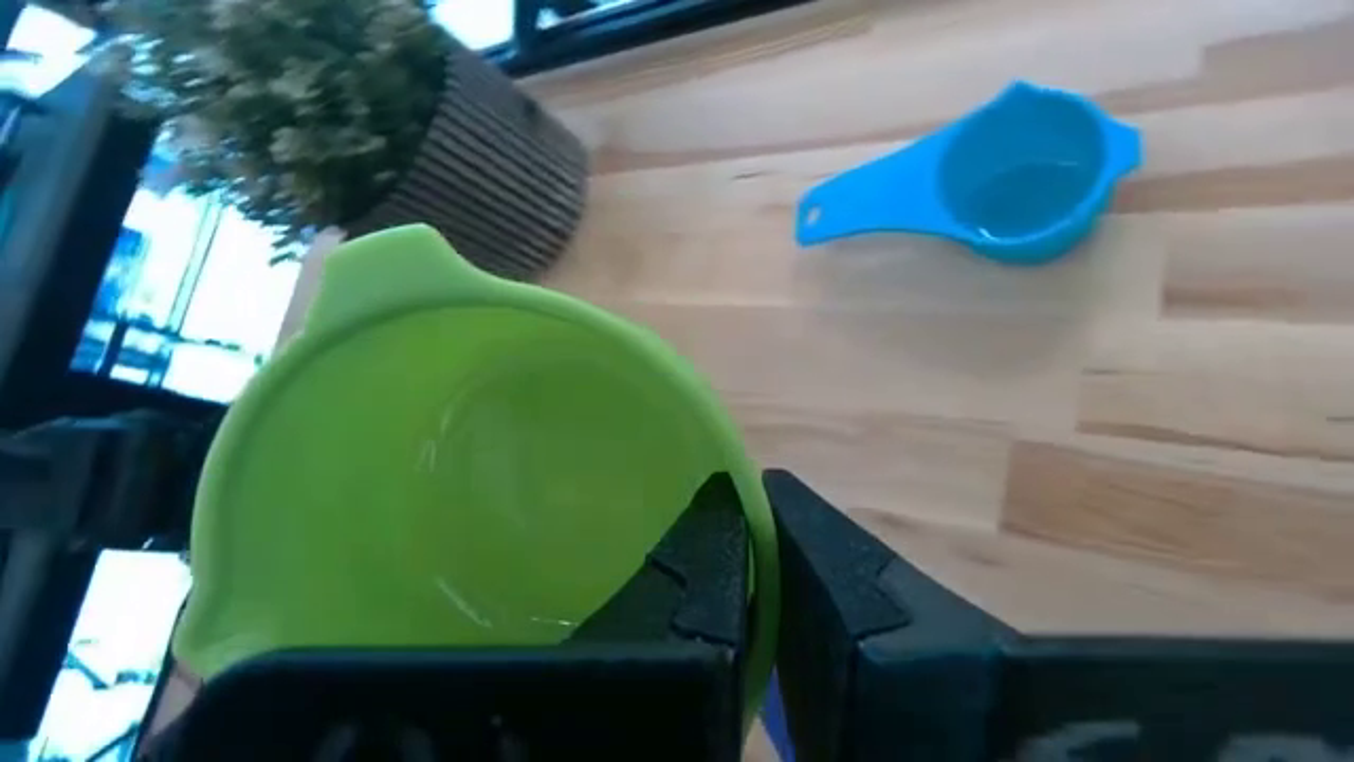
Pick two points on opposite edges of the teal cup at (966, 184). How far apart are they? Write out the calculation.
Physical span ≈ 6.2 cm
Edge pixels: (939, 130), (1006, 260)
Span in the image = √((1006 - 939)² + (260 - 130)²) = 146 px
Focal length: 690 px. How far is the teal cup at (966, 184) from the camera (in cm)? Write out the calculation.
Distance from the camera = focal length × physical span / span in the image = 690 × 6.2 / 146 = 29.3 cm
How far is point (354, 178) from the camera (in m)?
0.348
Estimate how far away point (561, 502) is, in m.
0.138
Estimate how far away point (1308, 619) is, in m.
0.213
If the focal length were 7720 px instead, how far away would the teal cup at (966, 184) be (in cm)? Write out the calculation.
Distance from the camera = focal length × physical span / span in the image = 7720 × 6.2 / 146 = 327.8 cm
